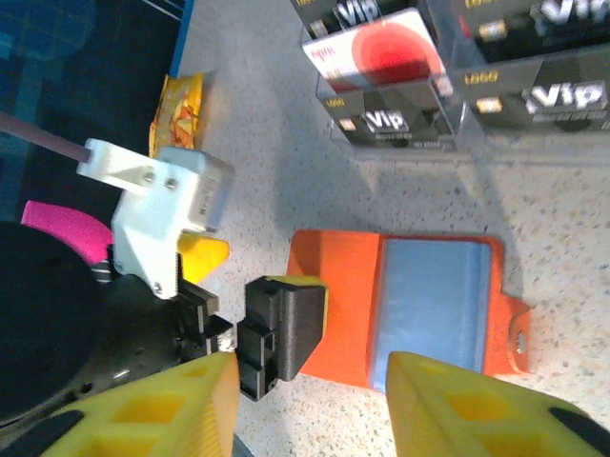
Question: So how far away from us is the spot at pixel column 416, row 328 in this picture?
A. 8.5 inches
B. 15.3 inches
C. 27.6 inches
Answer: A. 8.5 inches

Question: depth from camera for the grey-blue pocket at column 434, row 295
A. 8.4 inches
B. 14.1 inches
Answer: A. 8.4 inches

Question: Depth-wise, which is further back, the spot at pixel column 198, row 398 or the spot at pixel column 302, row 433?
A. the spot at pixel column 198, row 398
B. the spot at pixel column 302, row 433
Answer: B. the spot at pixel column 302, row 433

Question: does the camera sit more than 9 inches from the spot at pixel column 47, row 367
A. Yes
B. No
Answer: B. No

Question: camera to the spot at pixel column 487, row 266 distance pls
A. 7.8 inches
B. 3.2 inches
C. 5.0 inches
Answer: A. 7.8 inches

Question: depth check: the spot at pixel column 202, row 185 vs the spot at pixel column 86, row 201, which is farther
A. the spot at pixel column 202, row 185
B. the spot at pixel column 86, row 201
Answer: B. the spot at pixel column 86, row 201

